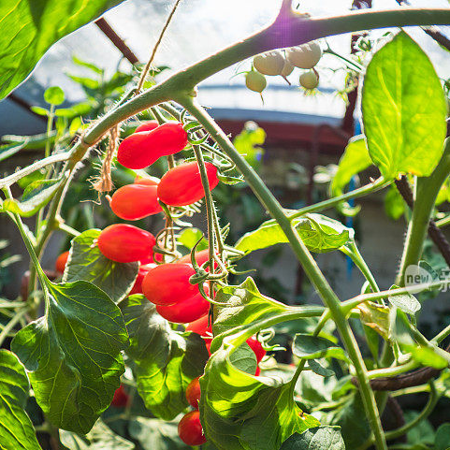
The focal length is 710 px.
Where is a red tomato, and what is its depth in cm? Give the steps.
Pixel: (152, 145)
Edge pixels: (118, 158), (185, 132)
Size in pixels = sqrt((185 - 118)^2 + (158 - 132)^2) = 72 px
True size: about 4.2 cm
Depth = focal length * true size / size in pixels = 710 * 4.2 / 72 = 41.4 cm
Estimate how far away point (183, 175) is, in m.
0.419
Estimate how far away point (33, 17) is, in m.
0.367
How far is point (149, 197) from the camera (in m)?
0.455
